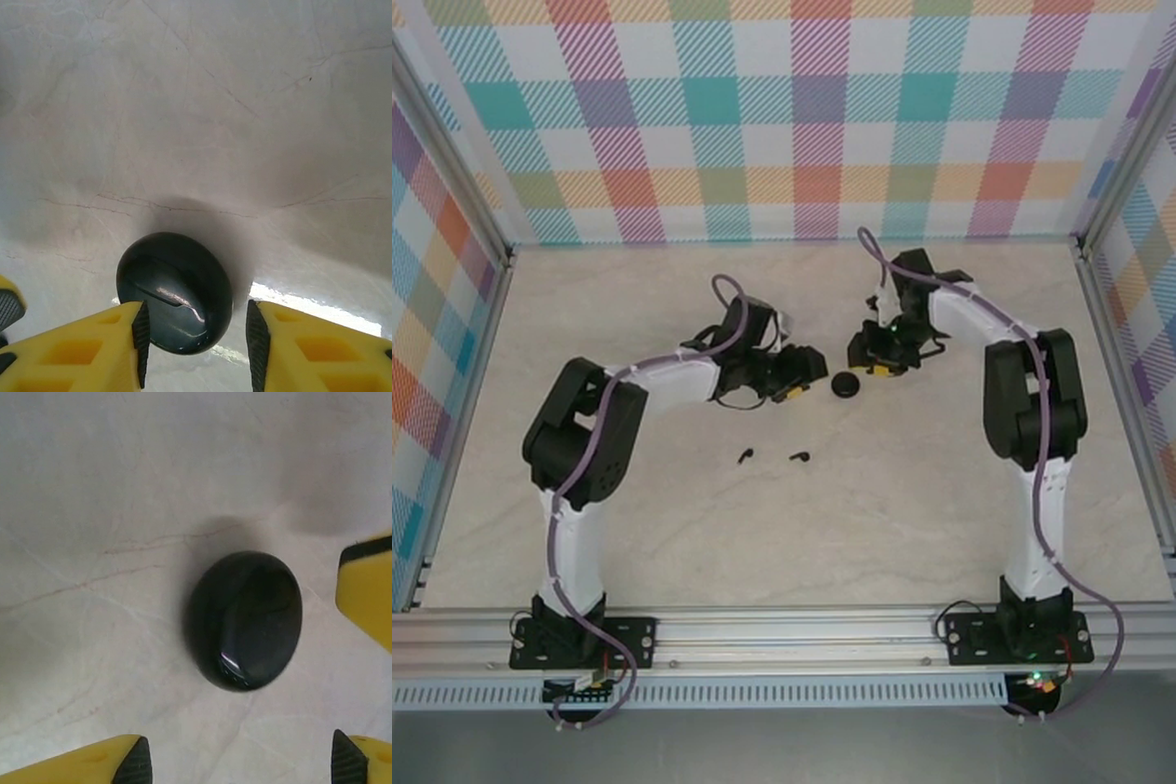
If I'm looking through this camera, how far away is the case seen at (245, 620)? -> 5.4 in, roughly.
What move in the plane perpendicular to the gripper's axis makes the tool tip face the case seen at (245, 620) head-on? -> I'd say 0.1 in right and 0.2 in up.
